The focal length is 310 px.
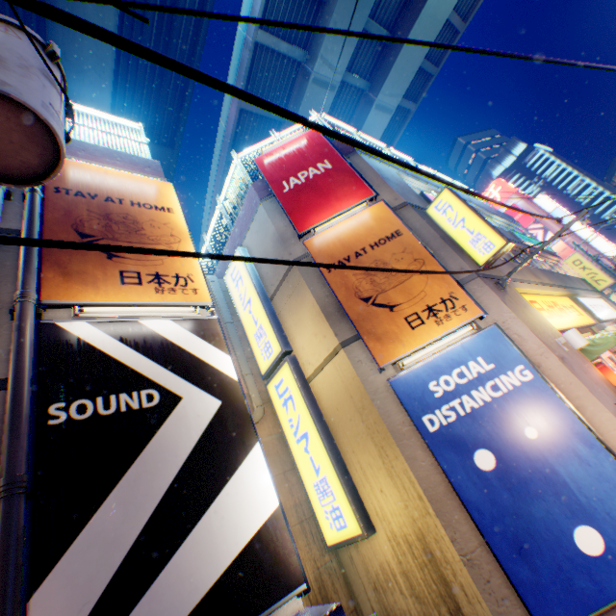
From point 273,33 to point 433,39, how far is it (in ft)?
34.5

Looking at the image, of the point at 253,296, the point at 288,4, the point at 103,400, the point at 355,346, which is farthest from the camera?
the point at 288,4

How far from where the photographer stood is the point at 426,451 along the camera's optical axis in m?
6.11

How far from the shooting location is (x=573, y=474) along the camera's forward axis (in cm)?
529

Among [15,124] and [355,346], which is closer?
[15,124]

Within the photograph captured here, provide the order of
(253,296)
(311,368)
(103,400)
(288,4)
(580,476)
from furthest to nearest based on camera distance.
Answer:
(288,4), (253,296), (311,368), (580,476), (103,400)

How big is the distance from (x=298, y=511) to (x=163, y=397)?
18.3 ft

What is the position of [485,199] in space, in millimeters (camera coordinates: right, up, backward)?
(1741, 1062, -3020)

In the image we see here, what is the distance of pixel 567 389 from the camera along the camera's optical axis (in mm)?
6066

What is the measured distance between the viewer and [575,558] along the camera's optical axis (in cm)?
482

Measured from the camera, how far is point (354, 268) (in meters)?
2.79

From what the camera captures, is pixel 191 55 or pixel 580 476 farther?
pixel 191 55

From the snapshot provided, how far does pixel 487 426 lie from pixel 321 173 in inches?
335

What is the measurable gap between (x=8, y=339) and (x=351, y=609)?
8.78 metres

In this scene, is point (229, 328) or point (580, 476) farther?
point (229, 328)

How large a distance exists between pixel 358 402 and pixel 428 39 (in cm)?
2431

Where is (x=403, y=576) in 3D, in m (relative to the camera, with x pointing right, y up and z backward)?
(1.92, -5.36, -6.16)

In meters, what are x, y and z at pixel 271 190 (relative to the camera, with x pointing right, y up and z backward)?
(-1.22, 3.97, -10.38)

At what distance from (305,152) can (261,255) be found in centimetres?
402

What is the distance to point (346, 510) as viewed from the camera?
6988 millimetres

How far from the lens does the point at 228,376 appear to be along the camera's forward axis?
5.26 m

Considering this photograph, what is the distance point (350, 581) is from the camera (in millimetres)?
7301

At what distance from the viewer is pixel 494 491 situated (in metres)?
5.42
